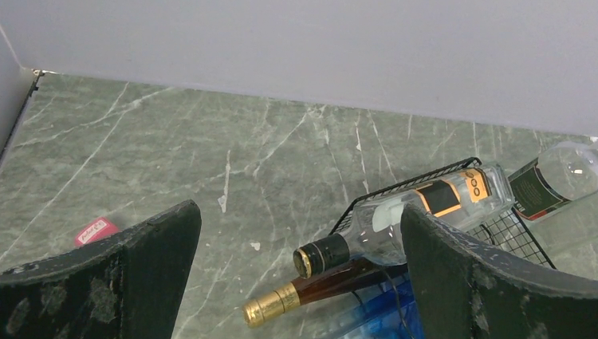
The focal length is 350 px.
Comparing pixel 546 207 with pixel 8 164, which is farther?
pixel 546 207

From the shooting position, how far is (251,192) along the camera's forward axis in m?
0.510

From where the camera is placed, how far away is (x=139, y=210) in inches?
18.12

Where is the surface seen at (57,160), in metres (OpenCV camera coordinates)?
(-0.322, -0.012, 0.470)

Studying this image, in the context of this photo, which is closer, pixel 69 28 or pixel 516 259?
pixel 516 259

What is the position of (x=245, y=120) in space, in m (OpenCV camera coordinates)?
(-0.088, -0.080, 0.573)

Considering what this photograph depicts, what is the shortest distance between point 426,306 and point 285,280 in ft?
1.188

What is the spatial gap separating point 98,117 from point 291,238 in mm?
335

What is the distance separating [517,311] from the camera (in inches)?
2.46

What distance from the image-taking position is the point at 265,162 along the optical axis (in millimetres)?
541

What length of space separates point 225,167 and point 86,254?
434 mm

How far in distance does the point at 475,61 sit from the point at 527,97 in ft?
0.583

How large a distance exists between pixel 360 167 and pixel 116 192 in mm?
366

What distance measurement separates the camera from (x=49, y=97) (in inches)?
20.29

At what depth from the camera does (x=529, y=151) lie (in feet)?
2.294

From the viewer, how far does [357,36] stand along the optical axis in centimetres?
52.6

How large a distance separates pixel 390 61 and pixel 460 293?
540 mm

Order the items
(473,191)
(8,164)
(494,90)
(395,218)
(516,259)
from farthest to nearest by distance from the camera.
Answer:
1. (494,90)
2. (8,164)
3. (473,191)
4. (395,218)
5. (516,259)

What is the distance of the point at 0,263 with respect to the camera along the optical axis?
0.396m

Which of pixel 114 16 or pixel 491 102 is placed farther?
pixel 491 102

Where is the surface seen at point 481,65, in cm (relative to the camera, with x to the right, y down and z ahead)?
(32.1, -18.4, 58.8)

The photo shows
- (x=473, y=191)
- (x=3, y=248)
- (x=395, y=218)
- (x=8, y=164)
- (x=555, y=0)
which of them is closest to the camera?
(x=395, y=218)

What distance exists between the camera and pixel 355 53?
553 millimetres
